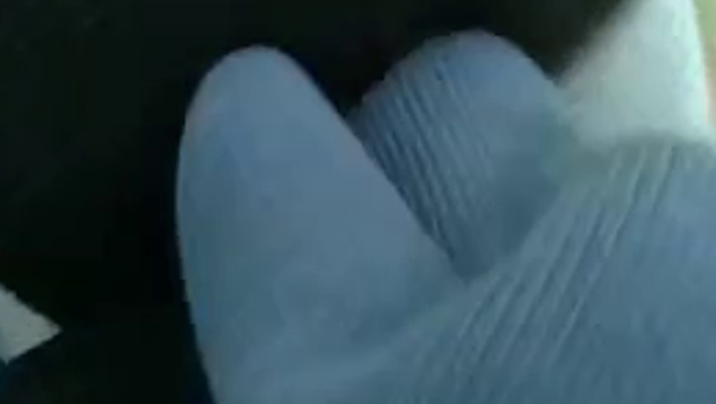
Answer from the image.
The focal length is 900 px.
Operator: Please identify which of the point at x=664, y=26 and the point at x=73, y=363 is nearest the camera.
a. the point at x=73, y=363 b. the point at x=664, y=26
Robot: a
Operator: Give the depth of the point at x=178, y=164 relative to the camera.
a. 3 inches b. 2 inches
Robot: a
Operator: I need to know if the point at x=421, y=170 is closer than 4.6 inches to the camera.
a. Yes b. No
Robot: a
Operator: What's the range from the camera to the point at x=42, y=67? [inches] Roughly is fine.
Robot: 3 inches
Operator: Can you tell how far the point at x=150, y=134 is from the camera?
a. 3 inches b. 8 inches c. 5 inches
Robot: a
